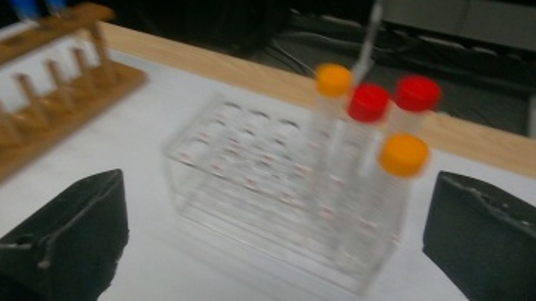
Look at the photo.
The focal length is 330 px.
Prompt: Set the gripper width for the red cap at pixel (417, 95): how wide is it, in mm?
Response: Side to side, the width of the red cap at pixel (417, 95) is about 22 millimetres.

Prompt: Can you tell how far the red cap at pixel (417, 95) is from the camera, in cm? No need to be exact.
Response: From the lens, the red cap at pixel (417, 95) is about 17 centimetres away.

